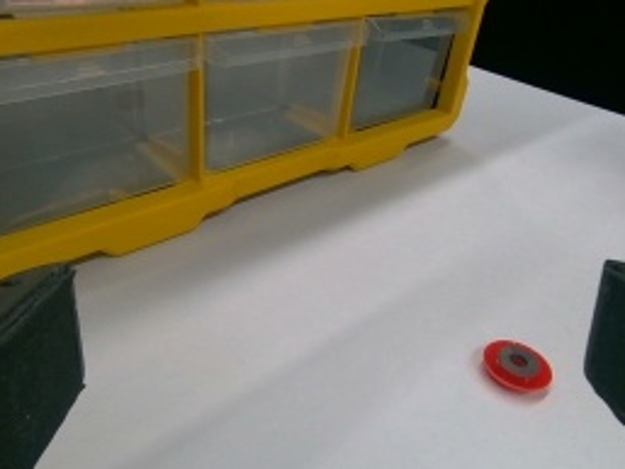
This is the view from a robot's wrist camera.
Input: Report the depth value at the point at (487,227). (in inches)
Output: 13.8 inches from the camera.
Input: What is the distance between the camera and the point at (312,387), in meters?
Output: Somewhere near 0.220 meters.
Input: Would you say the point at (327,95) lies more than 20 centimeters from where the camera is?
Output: yes
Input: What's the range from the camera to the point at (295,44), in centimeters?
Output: Looks like 29.7 centimeters.
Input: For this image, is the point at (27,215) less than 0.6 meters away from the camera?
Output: yes
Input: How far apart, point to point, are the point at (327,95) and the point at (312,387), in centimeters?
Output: About 20.6 centimeters.
